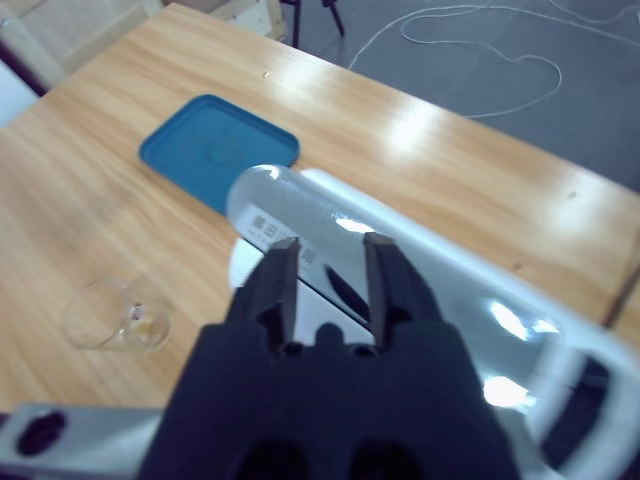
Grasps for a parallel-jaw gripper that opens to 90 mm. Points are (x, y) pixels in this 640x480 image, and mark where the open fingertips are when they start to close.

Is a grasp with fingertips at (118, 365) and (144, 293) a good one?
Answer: Yes

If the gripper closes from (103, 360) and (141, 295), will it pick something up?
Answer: Yes

